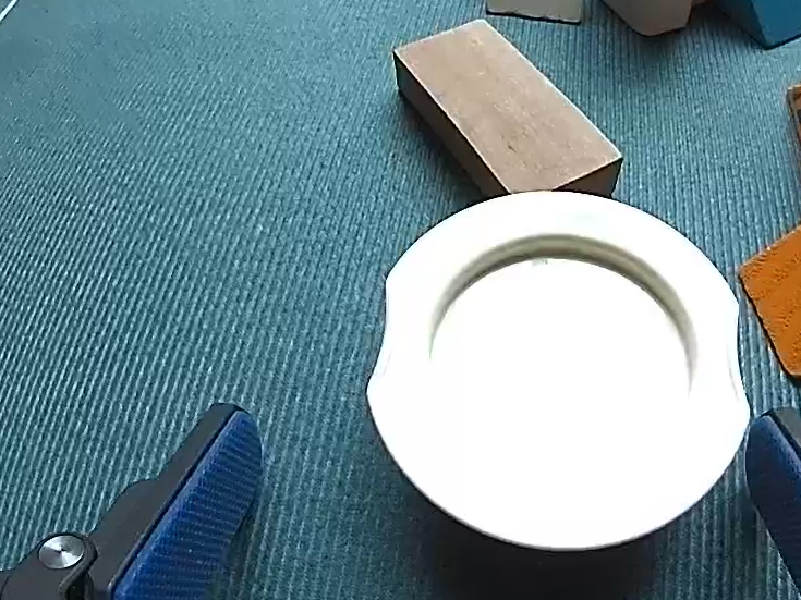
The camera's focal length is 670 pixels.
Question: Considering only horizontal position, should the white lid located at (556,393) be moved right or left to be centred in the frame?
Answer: left

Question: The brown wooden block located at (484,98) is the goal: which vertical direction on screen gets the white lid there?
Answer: up

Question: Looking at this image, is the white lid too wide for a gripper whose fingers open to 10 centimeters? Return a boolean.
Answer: false

